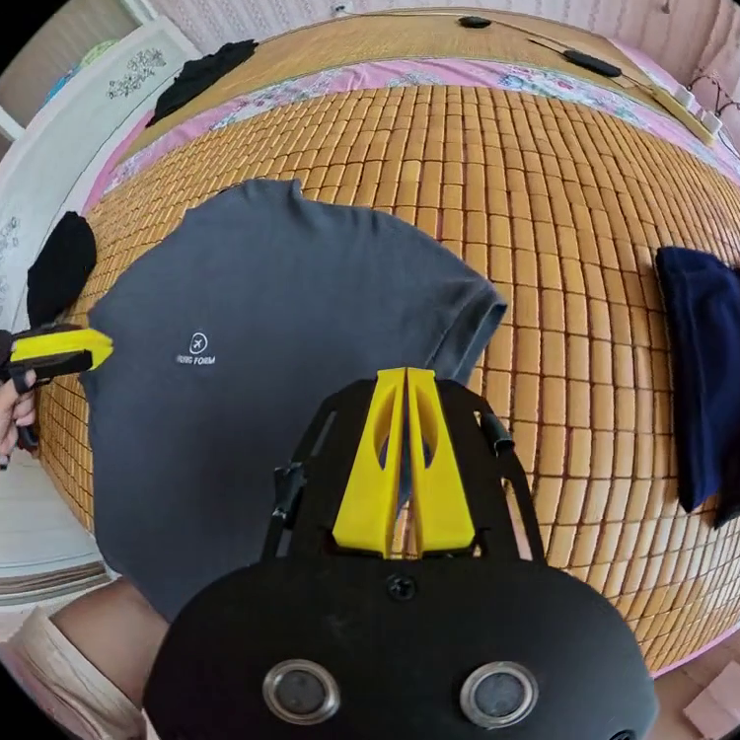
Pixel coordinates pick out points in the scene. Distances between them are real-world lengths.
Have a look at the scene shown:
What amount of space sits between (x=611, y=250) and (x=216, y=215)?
0.56 metres

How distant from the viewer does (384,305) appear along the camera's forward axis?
27.1 cm

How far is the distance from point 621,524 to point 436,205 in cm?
39.8

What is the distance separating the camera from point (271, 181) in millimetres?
349

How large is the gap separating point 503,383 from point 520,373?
0.77 inches

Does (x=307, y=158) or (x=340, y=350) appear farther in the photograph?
(x=307, y=158)

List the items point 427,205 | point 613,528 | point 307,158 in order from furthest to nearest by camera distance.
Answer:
1. point 307,158
2. point 427,205
3. point 613,528

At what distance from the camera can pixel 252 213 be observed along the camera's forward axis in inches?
13.79

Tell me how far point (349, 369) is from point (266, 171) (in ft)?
1.24

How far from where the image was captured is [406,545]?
22.0 cm

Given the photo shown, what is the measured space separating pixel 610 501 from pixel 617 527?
0.103ft

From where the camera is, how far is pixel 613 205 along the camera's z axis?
23.2cm

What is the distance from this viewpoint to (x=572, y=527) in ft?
0.61

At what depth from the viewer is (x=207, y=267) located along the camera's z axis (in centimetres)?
35.2

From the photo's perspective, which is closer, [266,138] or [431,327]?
[431,327]

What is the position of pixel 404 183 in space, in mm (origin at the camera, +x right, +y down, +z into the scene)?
(38, -236, 302)

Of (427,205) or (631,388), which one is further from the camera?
(427,205)

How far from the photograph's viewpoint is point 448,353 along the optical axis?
0.797ft

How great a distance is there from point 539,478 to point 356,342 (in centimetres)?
21.4

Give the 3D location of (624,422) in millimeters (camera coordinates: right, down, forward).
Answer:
(242, 51, 192)

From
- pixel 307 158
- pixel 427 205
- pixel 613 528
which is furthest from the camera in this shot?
pixel 307 158

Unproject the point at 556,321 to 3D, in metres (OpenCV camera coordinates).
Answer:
(0.182, -0.049, 0.229)

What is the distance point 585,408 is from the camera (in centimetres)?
20.6
